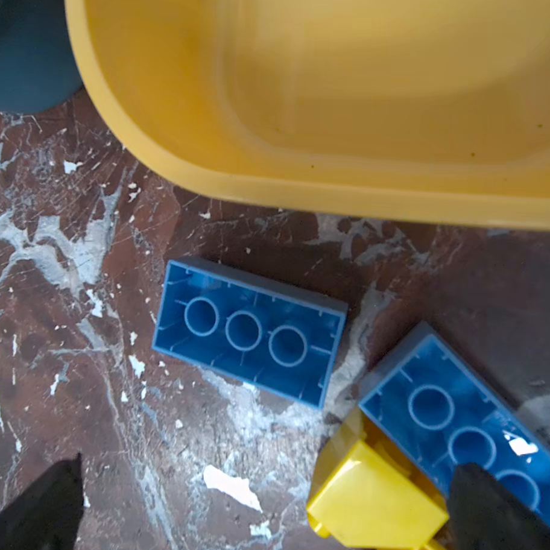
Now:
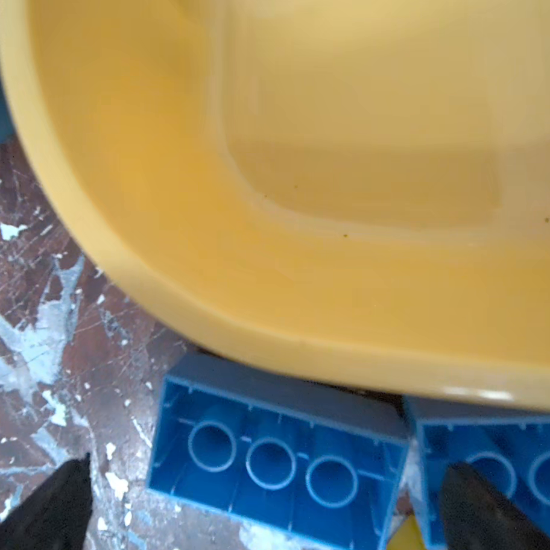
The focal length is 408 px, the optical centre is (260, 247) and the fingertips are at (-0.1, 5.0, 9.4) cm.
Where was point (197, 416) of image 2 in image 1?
[191, 295]
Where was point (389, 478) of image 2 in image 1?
[331, 345]
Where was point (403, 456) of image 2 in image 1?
[343, 330]
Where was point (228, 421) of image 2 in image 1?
[214, 297]
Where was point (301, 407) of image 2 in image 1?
[266, 287]
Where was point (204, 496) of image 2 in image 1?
[194, 355]
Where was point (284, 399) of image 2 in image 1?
[254, 282]
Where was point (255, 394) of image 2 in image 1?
[233, 277]
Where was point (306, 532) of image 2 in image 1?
[267, 384]
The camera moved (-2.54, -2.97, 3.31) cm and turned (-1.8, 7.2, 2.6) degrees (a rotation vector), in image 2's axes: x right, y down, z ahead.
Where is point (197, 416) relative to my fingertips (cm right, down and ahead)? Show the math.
Same point in image 1: (191, 295)
Lens distortion: small
With the camera's turn undone = (191, 295) rotated by (1.8, -7.2, -2.6) degrees = (139, 288)
Shift in y = 288 - 416 = -128 px
Pixels from centre = 288 - 247 = 41 px
Depth = (focal length × move down - pixels from centre × move ahead) / shift = (408 × (-2.97) - 41 × 3.31) / (-128) = (-1211.76 - 135.71) / (-128) = -1347.47 / (-128) = 10.5 cm
Right of the camera ≈ -1.6 cm
Down from the camera ≈ 4.1 cm
From the fingertips = (right, down, depth) - fingertips = (-1.6, 4.1, 10.5) - (-0.1, 5.0, 9.4) = (-1.5, -0.9, 1.1) cm
Would the fingertips close on that exact spot? maybe
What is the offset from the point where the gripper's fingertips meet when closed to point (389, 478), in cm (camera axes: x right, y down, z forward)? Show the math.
Same point in image 1: (331, 345)
Lens distortion: small
With the camera's turn undone = (331, 345) rotated by (1.8, -7.2, -2.6) degrees = (283, 328)
Shift in y = 328 - 478 = -150 px
Pixels from centre = 328 - 247 = 81 px
Depth = (focal length × move down - pixels from centre × move ahead) / shift = (408 × (-2.97) - 81 × 3.31) / (-150) = (-1211.76 - 268.11) / (-150) = -1479.87 / (-150) = 9.9 cm
Right of the camera ≈ 3.1 cm
Down from the camera ≈ 5.2 cm
From the fingertips = (right, down, depth) - fingertips = (3.1, 5.2, 9.9) - (-0.1, 5.0, 9.4) = (3.2, 0.2, 0.5) cm
Would the fingertips close on that exact spot? maybe
